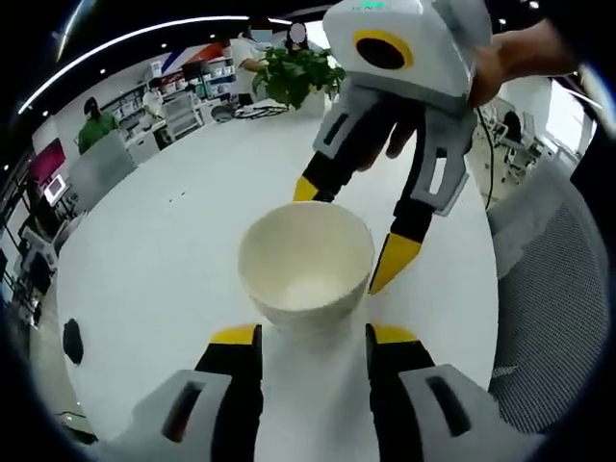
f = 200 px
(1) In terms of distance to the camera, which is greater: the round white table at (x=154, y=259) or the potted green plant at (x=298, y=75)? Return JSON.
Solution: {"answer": "potted green plant"}
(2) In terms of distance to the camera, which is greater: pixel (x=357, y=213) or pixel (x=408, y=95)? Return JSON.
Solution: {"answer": "pixel (x=357, y=213)"}
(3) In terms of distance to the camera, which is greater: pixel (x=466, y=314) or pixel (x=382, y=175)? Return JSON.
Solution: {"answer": "pixel (x=382, y=175)"}
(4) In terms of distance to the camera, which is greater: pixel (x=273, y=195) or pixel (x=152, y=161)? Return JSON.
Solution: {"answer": "pixel (x=152, y=161)"}
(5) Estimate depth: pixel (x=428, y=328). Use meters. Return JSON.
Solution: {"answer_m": 0.175}
